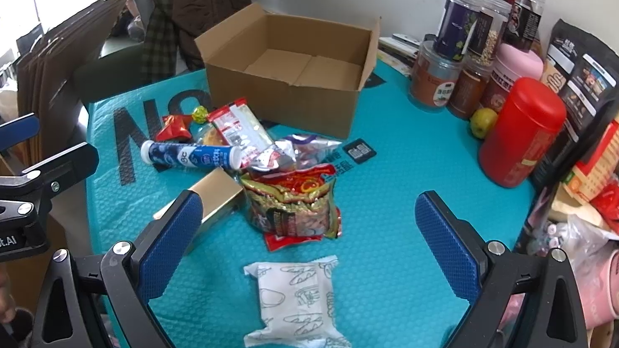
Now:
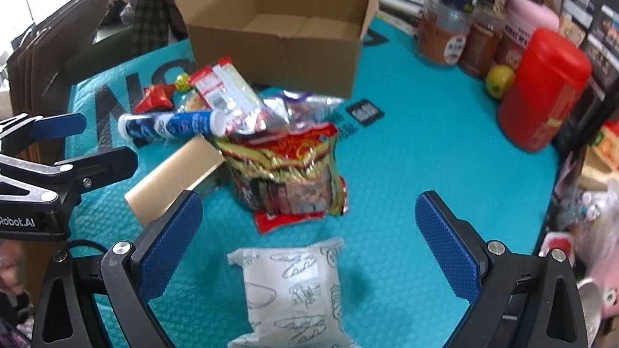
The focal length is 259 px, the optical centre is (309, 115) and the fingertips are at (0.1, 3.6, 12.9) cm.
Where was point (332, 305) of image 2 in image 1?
[328, 307]
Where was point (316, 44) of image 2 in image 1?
[321, 92]
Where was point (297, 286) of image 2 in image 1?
[301, 291]
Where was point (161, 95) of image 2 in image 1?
[181, 126]
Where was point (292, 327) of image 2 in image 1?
[297, 322]
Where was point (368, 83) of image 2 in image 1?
[363, 123]
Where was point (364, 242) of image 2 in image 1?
[354, 261]
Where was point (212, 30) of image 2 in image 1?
[229, 71]
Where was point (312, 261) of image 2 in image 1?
[313, 273]
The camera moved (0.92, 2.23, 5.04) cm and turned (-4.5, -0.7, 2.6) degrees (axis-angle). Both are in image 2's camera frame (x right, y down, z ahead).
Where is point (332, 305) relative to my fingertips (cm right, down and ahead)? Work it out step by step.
Match in image 1: (328, 307)
Lens distortion: too large to triangulate
Depth ≈ 12.7 cm
Right of the camera ≈ 1.4 cm
Down from the camera ≈ 11.7 cm
Offset = (right, down, depth) - fingertips = (1.4, 11.7, 12.7) - (0.1, 3.6, 12.9) = (1.3, 8.1, -0.2) cm
If I closed now, would that point be between the fingertips? no
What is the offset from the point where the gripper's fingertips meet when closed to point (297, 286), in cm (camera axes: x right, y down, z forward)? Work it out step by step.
Match in image 1: (301, 291)
Lens distortion: too large to triangulate
Depth ≈ 13.7 cm
Right of the camera ≈ -0.8 cm
Down from the camera ≈ 10.8 cm
Offset = (right, down, depth) - fingertips = (-0.8, 10.8, 13.7) - (0.1, 3.6, 12.9) = (-0.9, 7.2, 0.8) cm
If I closed now, would that point be between the fingertips? no
